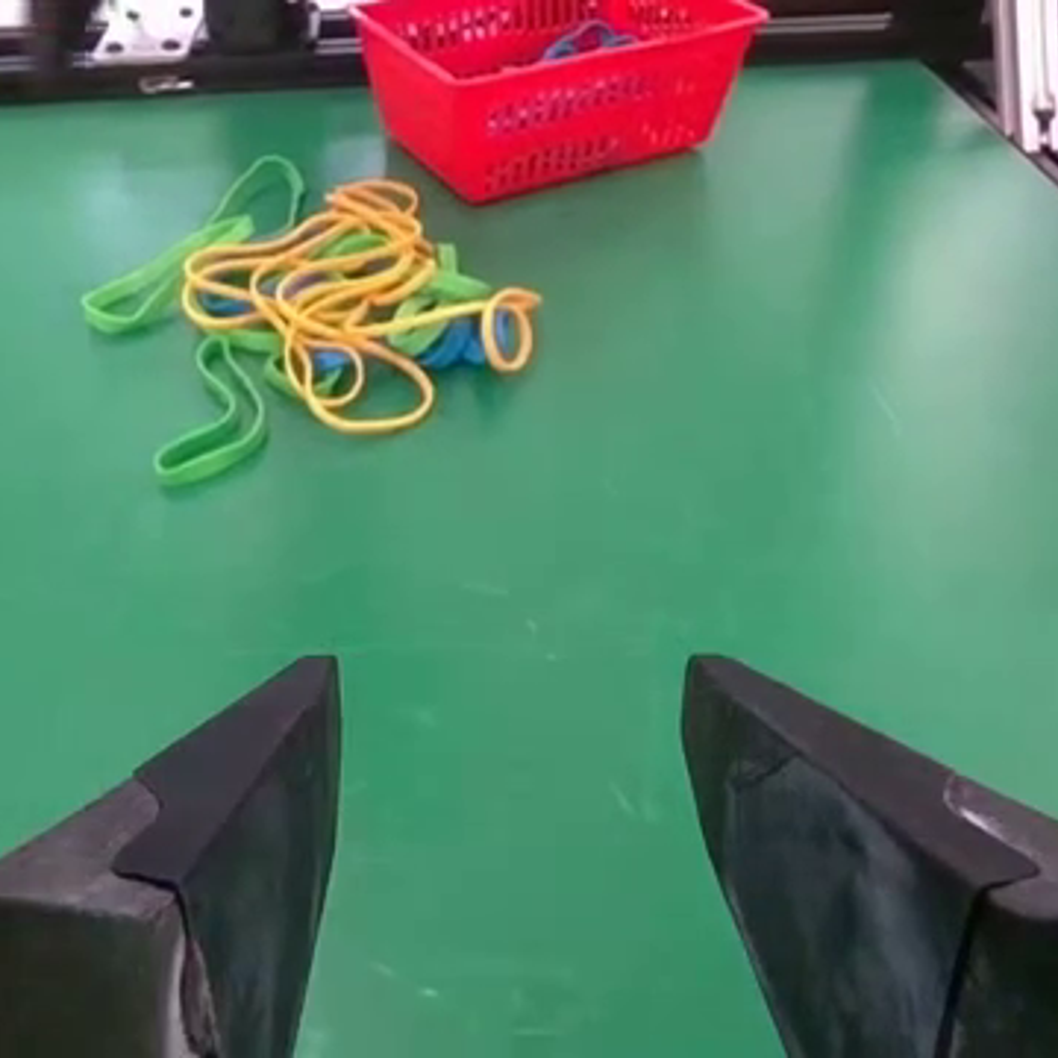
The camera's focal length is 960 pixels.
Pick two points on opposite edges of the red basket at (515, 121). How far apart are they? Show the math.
Physical size ≈ 15.3 cm
Edges: (377, 101), (724, 101)
Size in pixels = 724 − 377 = 347 px
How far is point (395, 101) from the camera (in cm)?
42.1
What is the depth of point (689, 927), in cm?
18.8
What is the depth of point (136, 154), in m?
0.447
